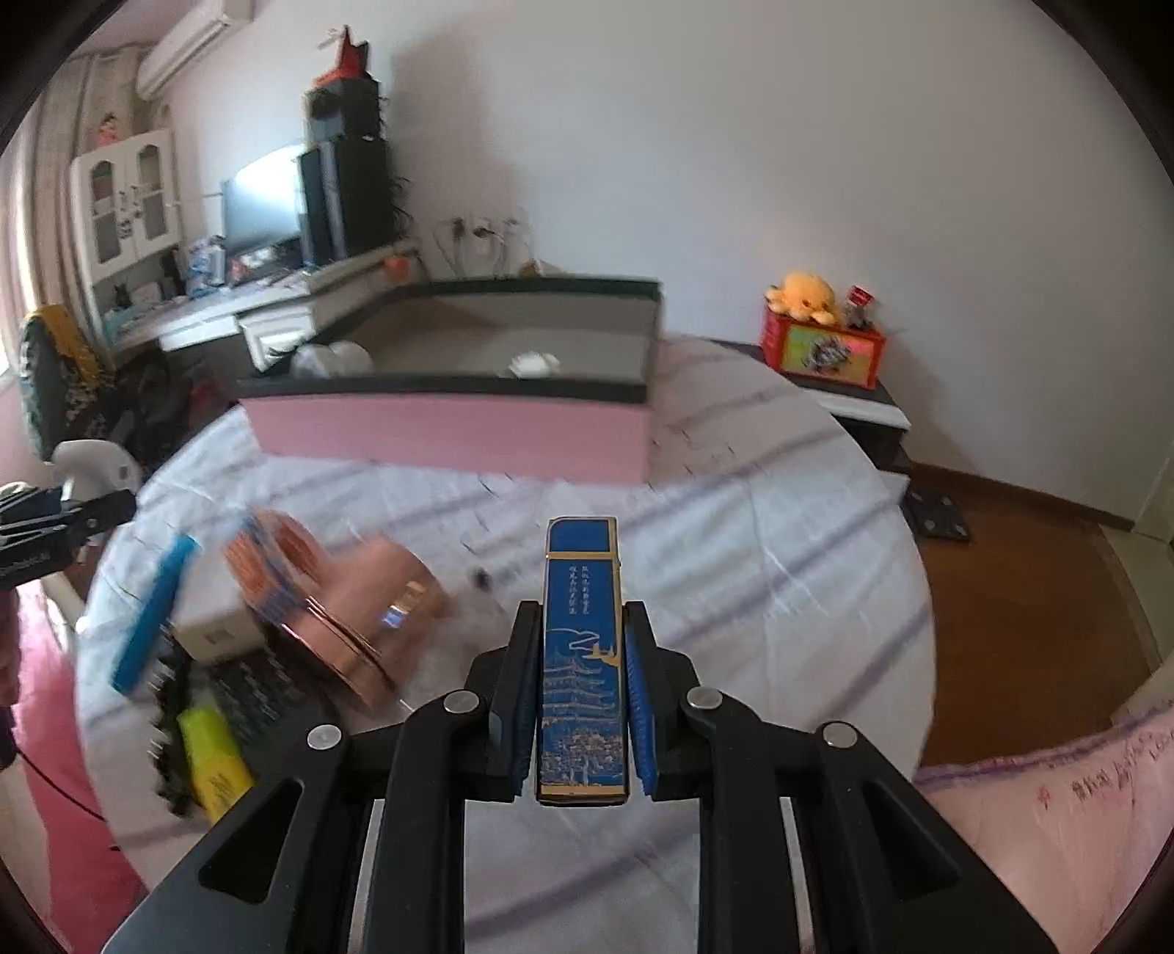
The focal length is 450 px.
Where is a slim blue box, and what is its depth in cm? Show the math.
Pixel: (582, 652)
Edge pixels: (544, 661), (624, 661)
Apparent span = 624 - 544 = 80 px
Actual span ≈ 1.6 cm
Depth = focal length × actual span / apparent span = 450 × 1.6 / 80 = 9.0 cm
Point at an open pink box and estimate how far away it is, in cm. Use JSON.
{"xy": [456, 434], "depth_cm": 23.3}
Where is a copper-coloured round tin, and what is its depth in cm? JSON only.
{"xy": [352, 616], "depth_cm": 13.0}
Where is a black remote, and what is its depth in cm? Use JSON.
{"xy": [249, 690], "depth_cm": 12.5}
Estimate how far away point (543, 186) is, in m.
1.052
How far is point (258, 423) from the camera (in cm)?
25.7
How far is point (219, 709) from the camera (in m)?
0.120
